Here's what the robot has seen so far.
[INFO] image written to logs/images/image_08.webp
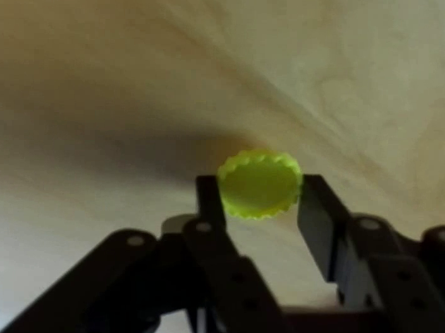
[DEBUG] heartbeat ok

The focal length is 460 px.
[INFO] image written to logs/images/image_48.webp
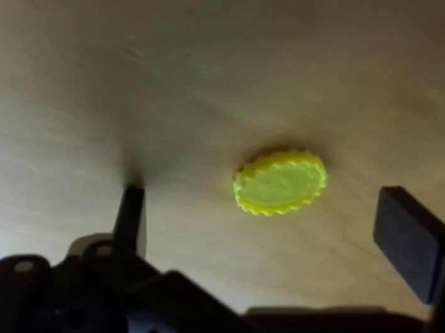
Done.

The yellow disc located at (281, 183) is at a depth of 15.0 cm.
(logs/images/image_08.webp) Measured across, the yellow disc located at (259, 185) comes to 3.0 cm.
